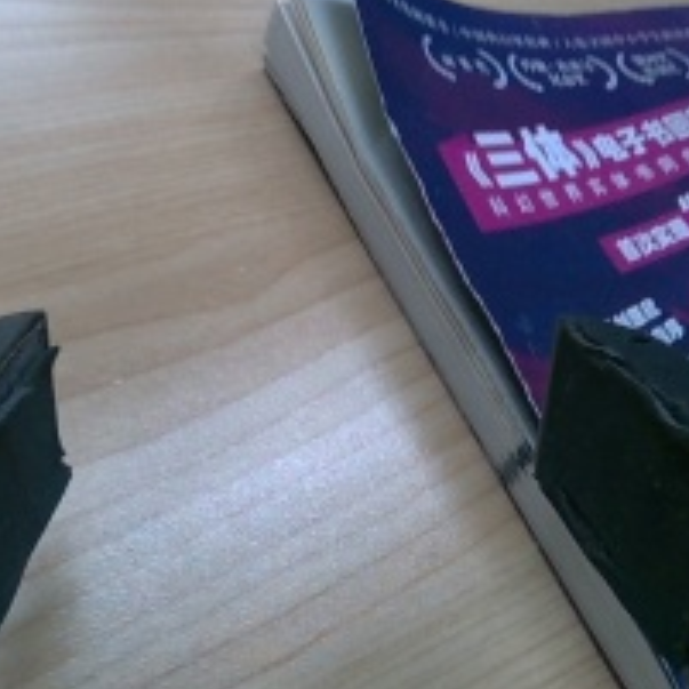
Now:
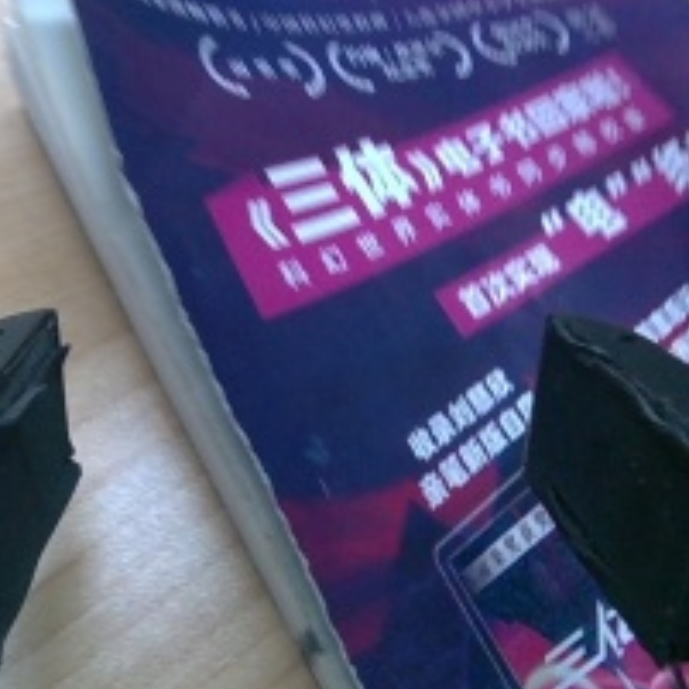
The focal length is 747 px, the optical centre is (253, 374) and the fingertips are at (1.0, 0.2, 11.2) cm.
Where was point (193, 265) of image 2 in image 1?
[435, 185]
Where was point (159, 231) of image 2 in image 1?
[414, 156]
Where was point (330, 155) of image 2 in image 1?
[516, 132]
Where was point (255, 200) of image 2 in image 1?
[468, 152]
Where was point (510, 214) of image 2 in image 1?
[653, 192]
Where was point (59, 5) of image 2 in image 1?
out of view
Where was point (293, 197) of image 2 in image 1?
[493, 155]
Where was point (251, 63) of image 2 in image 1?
[456, 58]
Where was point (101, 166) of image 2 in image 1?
[363, 106]
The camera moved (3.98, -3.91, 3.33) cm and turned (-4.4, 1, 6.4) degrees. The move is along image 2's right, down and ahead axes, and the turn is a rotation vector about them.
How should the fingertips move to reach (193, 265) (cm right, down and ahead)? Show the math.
Same point in image 1: (435, 185)
Lens distortion: small
With the camera's turn undone = (435, 185) rotated by (4.4, -1, -6.4) degrees = (400, 105)
Disparity in x = 400 - 193 = 207 px
Pixels from centre = 400 - 253 = 147 px
Depth = (focal length · move right - pixels from centre · move ahead) / disparity = (747 · 3.98 - 147 · 3.33) / 207 = (2973.06 - 489.51) / 207 = 2483.55 / 207 = 12.0 cm
Right of the camera = (x - centre x) · depth / focal length = (193 - 253) · 12.0 / 747 = -1.0 cm
Down from the camera = (y - centre y) · depth / focal length = (265 - 374) · 12.0 / 747 = -1.8 cm
From the fingertips = (right, down, depth) - fingertips = (-1.0, -1.8, 12.0) - (1.0, 0.2, 11.2) = (-2.0, -2.0, 0.8) cm
Between the fingers? maybe
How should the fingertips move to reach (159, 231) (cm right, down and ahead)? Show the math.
Same point in image 1: (414, 156)
Lens distortion: small
With the camera's turn undone = (414, 156) rotated by (4.4, -1, -6.4) degrees = (375, 77)
Disparity in x = 375 - 159 = 216 px
Pixels from centre = 375 - 253 = 122 px
Depth = (focal length · move right - pixels from centre · move ahead) / disparity = (747 · 3.98 - 122 · 3.33) / 216 = (2973.06 - 406.26) / 216 = 2566.8 / 216 = 11.9 cm
Right of the camera = (x - centre x) · depth / focal length = (159 - 253) · 11.9 / 747 = -1.5 cm
Down from the camera = (y - centre y) · depth / focal length = (231 - 374) · 11.9 / 747 = -2.3 cm
From the fingertips = (right, down, depth) - fingertips = (-1.5, -2.3, 11.9) - (1.0, 0.2, 11.2) = (-2.5, -2.5, 0.7) cm
Between the fingers? no
